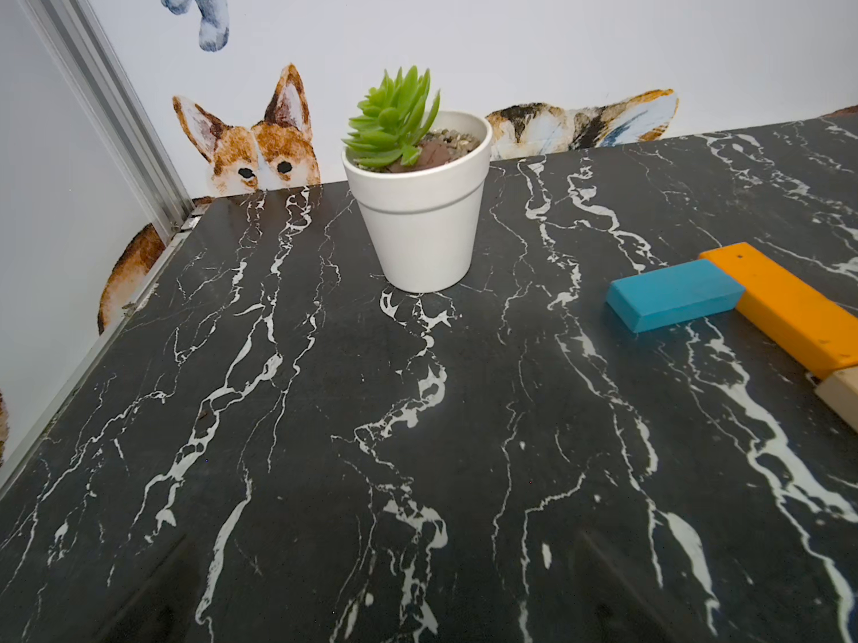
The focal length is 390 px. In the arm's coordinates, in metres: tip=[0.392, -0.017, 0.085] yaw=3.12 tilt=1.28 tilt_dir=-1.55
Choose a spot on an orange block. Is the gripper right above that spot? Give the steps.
Orange block: at (813, 327)
Spot straight below the gripper: (415, 627)
Error right in the image ≈ 0.203 m
Error up in the image ≈ 0.103 m
Image right, in the arm's axes = (cos(yaw), sin(yaw)) = (cos(3.12), sin(3.12)) = (-1.000, 0.022)
Image up, in the arm's axes = (-sin(yaw), cos(yaw)) = (-0.022, -1.000)
Move = error right × image right + error up × image up = 0.203 × (-1.000, 0.022) + 0.103 × (-0.022, -1.000) = (-0.205, -0.099) m
Target = tip + move = (0.392, -0.017) + (-0.205, -0.099) = (0.187, -0.116) m
Length of the move = √((-0.205)² + (-0.099)²) = 0.228 m
Lined up (within 0.02 m)? 0.228 ≥ 0.02, so no
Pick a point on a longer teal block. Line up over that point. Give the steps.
Longer teal block: at (675, 294)
Spot straight below the gripper: (415, 627)
Error right in the image ≈ 0.156 m
Error up in the image ≈ 0.135 m
Image right, in the arm's axes = (cos(yaw), sin(yaw)) = (cos(3.12), sin(3.12)) = (-1.000, 0.022)
Image up, in the arm's axes = (-sin(yaw), cos(yaw)) = (-0.022, -1.000)
Move = error right × image right + error up × image up = 0.156 × (-1.000, 0.022) + 0.135 × (-0.022, -1.000) = (-0.159, -0.132) m
Target = tip + move = (0.392, -0.017) + (-0.159, -0.132) = (0.233, -0.149) m
Length of the move = √((-0.159)² + (-0.132)²) = 0.207 m
Lined up to begin with (within 0.02 m)? 0.207 ≥ 0.02, so no
